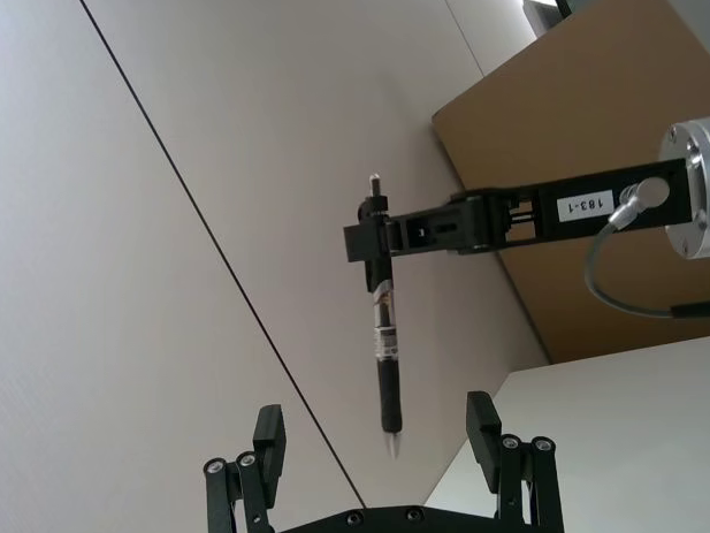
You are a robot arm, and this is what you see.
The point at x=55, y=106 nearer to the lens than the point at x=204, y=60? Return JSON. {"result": true}
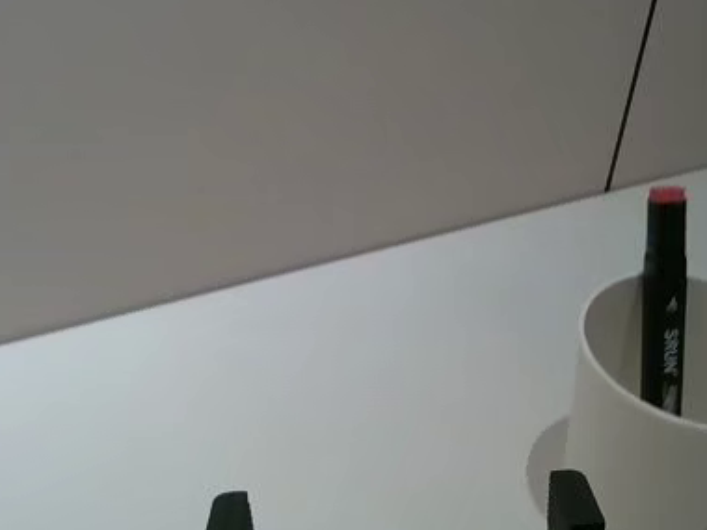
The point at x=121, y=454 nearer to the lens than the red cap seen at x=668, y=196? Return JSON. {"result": false}
